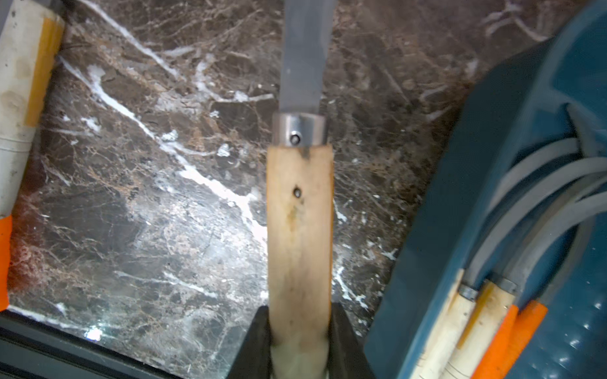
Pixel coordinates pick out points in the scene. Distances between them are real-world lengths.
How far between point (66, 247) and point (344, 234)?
0.727 ft

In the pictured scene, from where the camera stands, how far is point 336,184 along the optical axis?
7.21 inches

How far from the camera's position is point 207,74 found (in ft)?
0.523

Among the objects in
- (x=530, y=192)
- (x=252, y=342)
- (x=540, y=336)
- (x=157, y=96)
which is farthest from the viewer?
(x=540, y=336)

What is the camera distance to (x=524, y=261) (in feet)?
0.635

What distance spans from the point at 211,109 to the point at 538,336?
0.373 meters

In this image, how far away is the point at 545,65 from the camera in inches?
4.34

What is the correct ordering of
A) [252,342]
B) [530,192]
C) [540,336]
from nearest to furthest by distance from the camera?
[252,342] → [530,192] → [540,336]

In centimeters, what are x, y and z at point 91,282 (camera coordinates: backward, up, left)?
(-17.6, -7.1, 17.3)

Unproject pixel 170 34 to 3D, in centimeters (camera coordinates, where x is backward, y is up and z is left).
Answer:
(-15.3, 10.0, 9.3)

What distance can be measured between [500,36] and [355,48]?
0.118m

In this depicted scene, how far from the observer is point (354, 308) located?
0.204 metres

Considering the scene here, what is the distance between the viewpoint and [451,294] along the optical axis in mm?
185

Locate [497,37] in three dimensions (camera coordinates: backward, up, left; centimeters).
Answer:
(-17.7, 11.2, -15.4)

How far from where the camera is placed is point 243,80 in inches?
6.41

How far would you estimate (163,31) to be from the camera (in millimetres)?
152

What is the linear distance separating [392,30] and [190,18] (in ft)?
0.481

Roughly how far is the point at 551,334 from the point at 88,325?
1.440 ft

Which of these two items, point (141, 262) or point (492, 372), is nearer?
point (141, 262)

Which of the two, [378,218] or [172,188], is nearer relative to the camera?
[172,188]

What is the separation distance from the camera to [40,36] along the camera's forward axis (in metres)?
0.130

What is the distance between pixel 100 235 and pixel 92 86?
0.337 ft

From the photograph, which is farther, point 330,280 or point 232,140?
point 232,140
